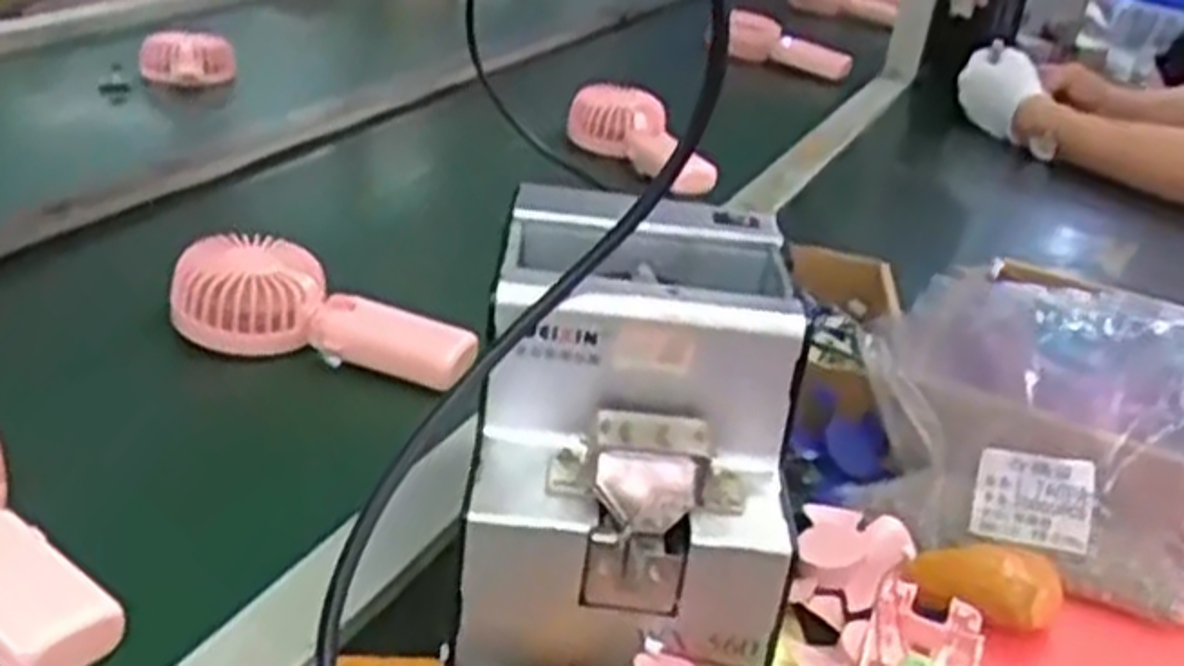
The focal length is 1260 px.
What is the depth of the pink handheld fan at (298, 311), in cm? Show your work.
Endpoints: (169, 284), (477, 336)
Actual size ≈ 18.3 cm
Size in the image = √((477 − 169)² + (336 − 284)²) = 312 px
Depth = focal length × actual size / size in the image = 1260 × 18.3 / 312 = 73.9 cm
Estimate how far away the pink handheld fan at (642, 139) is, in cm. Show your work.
Endpoints: (570, 102), (718, 174)
Actual size ≈ 15.0 cm
Size in the image = √((718 − 570)² + (174 − 102)²) = 165 px
Depth = focal length × actual size / size in the image = 1260 × 15.0 / 165 = 114.5 cm
